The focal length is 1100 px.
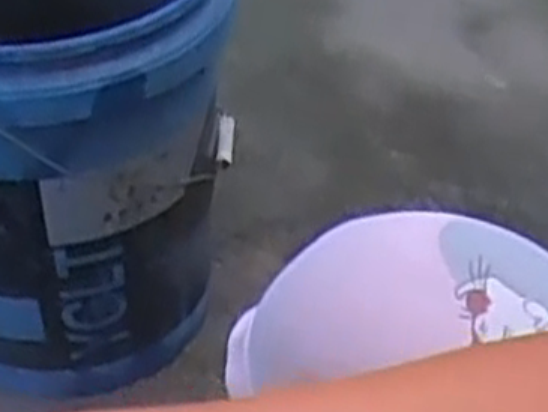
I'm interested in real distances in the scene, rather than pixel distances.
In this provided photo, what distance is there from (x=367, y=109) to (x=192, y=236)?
1.178 feet

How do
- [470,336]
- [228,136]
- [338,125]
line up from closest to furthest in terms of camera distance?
[470,336], [228,136], [338,125]

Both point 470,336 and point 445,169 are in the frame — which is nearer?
point 470,336

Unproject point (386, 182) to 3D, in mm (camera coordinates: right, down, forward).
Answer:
(135, -28, 1322)

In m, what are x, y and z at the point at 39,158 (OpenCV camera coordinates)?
(-0.166, -0.033, 0.770)

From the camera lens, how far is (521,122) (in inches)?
50.18

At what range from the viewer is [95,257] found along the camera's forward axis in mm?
876

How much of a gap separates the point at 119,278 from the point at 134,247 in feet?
0.102

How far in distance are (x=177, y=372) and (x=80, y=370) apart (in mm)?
129

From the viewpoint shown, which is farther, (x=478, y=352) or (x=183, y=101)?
(x=183, y=101)

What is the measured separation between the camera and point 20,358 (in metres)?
0.960

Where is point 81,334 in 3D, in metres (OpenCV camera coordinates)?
(-0.163, 0.109, 0.925)

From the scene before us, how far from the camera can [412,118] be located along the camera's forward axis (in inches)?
49.53

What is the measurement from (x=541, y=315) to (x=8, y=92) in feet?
1.487

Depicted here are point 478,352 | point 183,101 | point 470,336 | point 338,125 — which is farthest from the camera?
point 338,125

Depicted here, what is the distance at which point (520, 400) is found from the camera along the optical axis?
315 millimetres

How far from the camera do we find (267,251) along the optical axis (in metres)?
1.168

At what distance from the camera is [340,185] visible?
1.337 m

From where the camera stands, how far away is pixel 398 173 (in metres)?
1.316

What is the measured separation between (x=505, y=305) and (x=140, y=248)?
1.815ft

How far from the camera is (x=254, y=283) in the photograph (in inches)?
46.35

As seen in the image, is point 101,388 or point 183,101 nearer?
point 183,101

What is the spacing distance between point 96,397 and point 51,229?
0.254 metres
